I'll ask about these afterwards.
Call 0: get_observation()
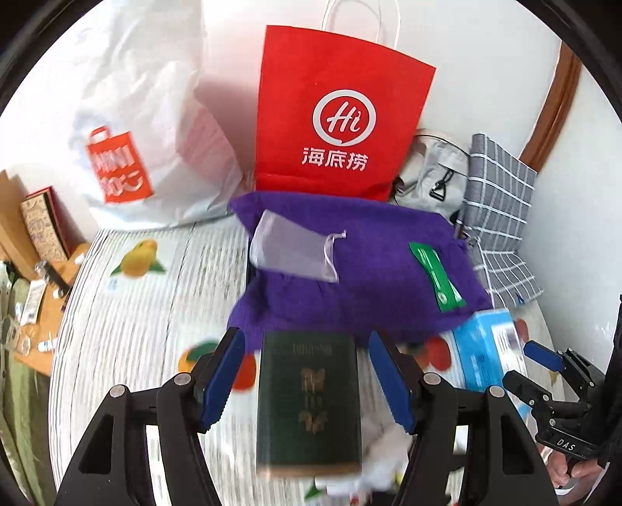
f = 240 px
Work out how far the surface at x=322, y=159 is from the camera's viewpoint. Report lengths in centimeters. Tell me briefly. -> About 31 cm.
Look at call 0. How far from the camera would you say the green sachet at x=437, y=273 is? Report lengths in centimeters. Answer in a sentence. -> The depth is 33 cm.
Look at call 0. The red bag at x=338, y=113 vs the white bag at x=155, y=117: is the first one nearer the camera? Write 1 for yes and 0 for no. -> 0
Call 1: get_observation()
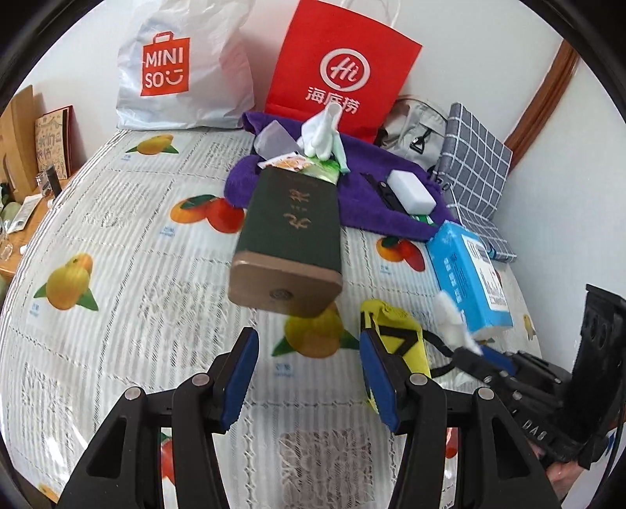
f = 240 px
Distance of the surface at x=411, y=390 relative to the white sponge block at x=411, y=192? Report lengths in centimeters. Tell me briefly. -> Roughly 33 cm.
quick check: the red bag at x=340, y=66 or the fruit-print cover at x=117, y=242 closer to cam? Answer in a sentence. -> The fruit-print cover is closer.
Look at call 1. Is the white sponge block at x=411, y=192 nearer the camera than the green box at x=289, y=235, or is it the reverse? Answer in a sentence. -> Pretty sure it's the green box.
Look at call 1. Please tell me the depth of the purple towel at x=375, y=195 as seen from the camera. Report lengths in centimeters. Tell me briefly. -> Maybe 36 cm.
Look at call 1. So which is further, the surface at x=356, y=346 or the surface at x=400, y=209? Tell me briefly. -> Probably the surface at x=400, y=209.
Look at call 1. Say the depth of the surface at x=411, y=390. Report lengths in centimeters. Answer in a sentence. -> The depth is 7 cm.
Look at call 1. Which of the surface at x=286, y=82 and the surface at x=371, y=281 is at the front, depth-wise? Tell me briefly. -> Should be the surface at x=371, y=281.
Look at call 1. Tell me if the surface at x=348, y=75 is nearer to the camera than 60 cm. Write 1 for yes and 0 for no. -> 1
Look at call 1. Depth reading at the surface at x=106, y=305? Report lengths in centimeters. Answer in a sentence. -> It's 15 cm away.
